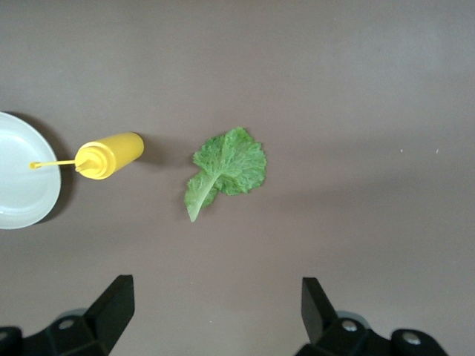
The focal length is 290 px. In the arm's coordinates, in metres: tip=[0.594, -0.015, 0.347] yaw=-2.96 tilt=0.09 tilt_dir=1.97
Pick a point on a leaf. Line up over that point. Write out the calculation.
Leaf: pixel (231, 161)
Where the gripper would land: (226, 174)
Offset right in the picture ≈ 0.009 m
Offset up in the picture ≈ 0.022 m
Picture right, in the arm's axes = (cos(yaw), sin(yaw)) = (cos(-2.96), sin(-2.96)) = (-0.984, -0.181)
Picture up, in the arm's axes = (-sin(yaw), cos(yaw)) = (0.181, -0.984)
Move = offset right × picture right + offset up × picture up = 0.009 × (-0.984, -0.181) + 0.022 × (0.181, -0.984) = (-0.005, -0.023) m
Target = tip + move = (0.594, -0.015) + (-0.005, -0.023) = (0.589, -0.038) m
Distance to move = √((-0.005)² + (-0.023)²) = 0.024 m
Lined up to begin with (within 0.02 m)? 0.024 ≥ 0.02, so no
